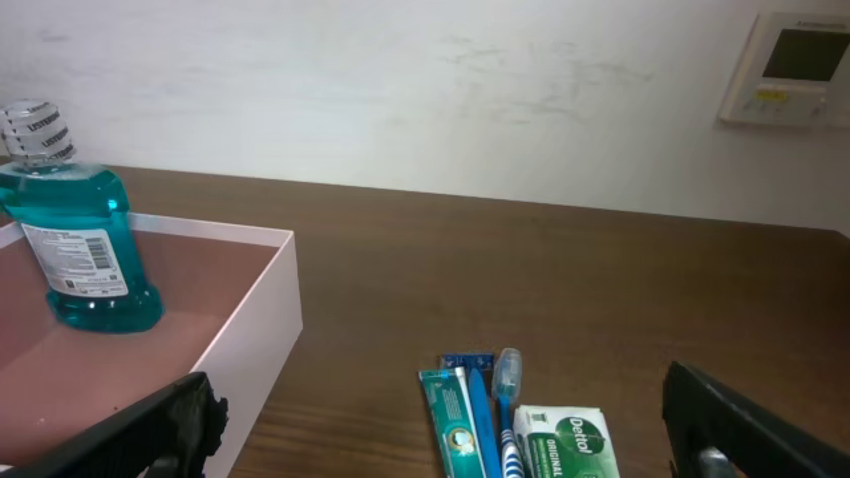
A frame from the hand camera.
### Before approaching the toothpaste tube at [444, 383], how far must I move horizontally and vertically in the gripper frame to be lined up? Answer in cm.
1.5cm to the right / 15.0cm down.

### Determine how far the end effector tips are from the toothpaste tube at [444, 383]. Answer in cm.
22.2cm.

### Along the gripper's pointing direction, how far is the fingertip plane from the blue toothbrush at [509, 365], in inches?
6.7in.

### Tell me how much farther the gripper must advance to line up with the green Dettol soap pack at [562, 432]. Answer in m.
0.110m.

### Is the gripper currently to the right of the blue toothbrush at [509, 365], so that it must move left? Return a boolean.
False

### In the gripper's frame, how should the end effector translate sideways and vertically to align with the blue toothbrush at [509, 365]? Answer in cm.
6.2cm to the right / 13.9cm down.

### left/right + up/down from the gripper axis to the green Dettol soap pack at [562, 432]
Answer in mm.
82mm to the right / 137mm down.

